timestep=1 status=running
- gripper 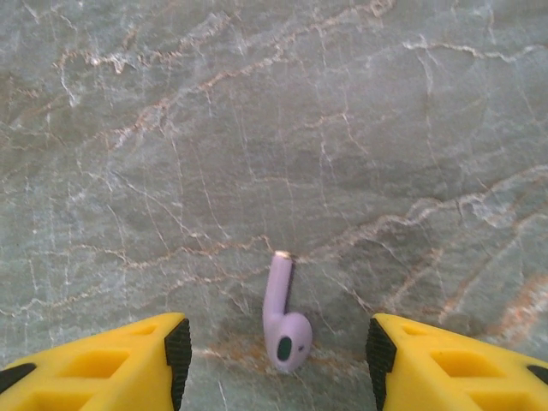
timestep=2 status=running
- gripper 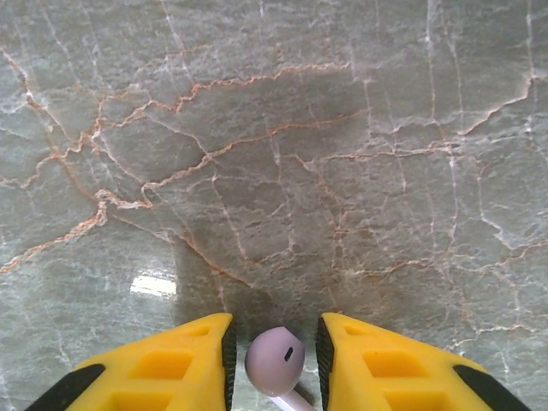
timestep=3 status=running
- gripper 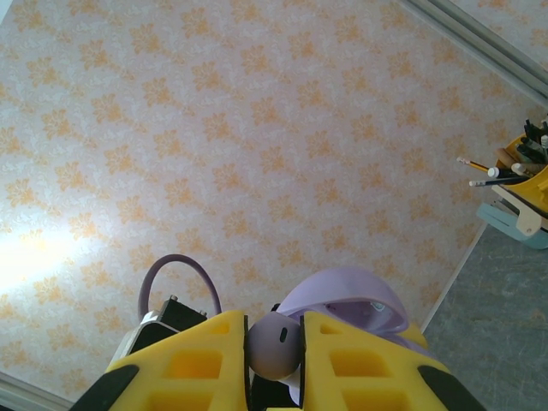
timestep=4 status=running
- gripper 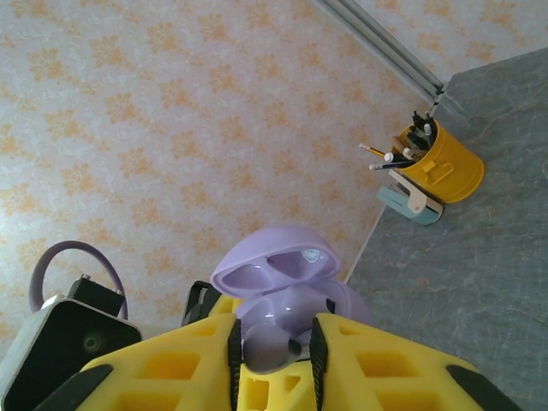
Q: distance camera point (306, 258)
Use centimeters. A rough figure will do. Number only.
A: 11
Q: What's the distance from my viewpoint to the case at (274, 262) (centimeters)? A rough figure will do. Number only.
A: 11
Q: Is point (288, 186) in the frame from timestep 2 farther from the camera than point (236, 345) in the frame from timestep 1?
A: nope
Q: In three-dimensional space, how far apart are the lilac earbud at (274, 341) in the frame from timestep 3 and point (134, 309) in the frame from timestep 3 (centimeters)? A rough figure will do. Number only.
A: 65
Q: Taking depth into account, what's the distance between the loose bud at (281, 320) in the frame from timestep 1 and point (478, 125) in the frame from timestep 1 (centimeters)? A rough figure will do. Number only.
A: 8
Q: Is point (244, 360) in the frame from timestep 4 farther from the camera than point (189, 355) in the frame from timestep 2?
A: yep
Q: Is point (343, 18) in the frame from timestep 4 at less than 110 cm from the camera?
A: yep
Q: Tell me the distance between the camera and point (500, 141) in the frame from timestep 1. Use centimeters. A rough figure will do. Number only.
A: 9
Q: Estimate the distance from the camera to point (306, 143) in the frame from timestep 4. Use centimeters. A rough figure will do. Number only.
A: 70
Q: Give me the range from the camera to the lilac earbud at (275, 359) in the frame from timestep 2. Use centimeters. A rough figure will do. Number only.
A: 8
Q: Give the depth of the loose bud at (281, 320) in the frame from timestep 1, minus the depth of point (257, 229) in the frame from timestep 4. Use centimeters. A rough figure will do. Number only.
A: -59
